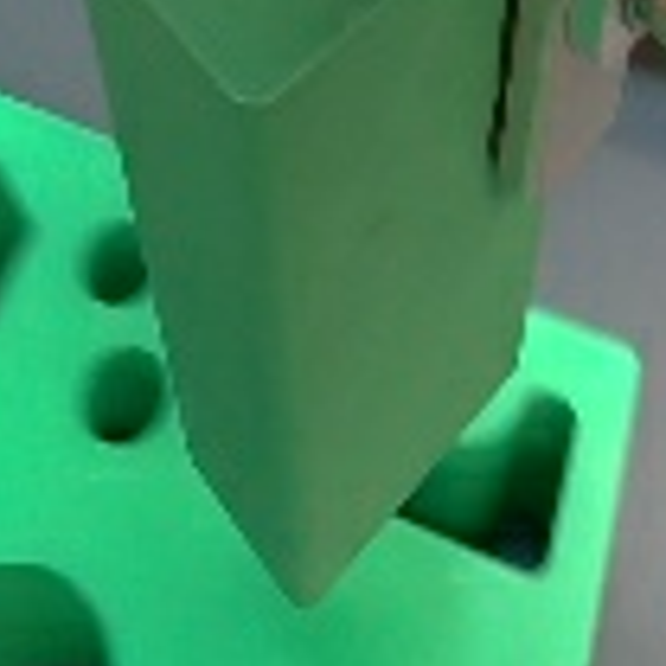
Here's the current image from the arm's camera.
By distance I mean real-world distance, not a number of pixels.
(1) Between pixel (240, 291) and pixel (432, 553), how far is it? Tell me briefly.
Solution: 0.115 m or so.
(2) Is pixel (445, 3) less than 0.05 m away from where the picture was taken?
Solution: No.
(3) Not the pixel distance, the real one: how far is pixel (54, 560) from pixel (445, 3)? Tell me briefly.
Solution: They're about 0.151 m apart.
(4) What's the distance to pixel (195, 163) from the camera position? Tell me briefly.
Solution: It's 0.126 m away.
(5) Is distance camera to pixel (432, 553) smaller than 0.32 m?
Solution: Yes.
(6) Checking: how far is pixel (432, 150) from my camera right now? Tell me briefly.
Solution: 0.138 m.
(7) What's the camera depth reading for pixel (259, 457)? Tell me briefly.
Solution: Roughly 0.161 m from the viewpoint.
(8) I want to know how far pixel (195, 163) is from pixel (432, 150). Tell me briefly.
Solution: About 0.033 m.
